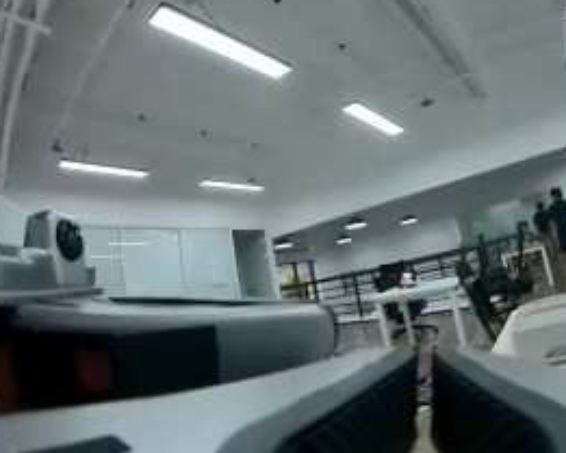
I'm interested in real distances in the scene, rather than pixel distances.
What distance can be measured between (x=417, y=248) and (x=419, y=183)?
1.215 m

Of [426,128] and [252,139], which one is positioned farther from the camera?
[252,139]

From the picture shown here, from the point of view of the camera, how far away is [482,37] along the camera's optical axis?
2.924 metres

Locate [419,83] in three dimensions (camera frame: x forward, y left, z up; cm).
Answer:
(411.2, -183.5, 206.5)

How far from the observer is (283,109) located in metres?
4.898

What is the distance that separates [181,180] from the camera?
6.441 meters

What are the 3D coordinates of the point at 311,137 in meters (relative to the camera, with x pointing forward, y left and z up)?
(5.923, -0.456, 1.600)

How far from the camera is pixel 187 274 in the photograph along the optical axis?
19.912 ft

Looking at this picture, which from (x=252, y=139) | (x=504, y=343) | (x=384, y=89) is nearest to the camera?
(x=504, y=343)

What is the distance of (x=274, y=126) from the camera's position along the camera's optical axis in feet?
17.830

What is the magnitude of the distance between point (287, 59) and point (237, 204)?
3742mm

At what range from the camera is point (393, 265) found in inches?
139.07

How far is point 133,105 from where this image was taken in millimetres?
4580

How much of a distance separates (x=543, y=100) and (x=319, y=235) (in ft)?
15.603

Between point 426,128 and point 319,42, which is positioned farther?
point 426,128

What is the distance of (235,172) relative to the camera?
6.772 meters

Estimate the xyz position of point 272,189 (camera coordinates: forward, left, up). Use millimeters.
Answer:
(7408, 248, 792)

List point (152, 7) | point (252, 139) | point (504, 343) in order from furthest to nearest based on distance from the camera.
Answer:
1. point (252, 139)
2. point (152, 7)
3. point (504, 343)

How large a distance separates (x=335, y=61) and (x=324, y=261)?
396.9 cm

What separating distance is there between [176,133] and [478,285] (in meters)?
4.971

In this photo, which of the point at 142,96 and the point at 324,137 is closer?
the point at 142,96

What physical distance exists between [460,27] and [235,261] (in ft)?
18.319

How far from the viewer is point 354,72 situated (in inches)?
156.29
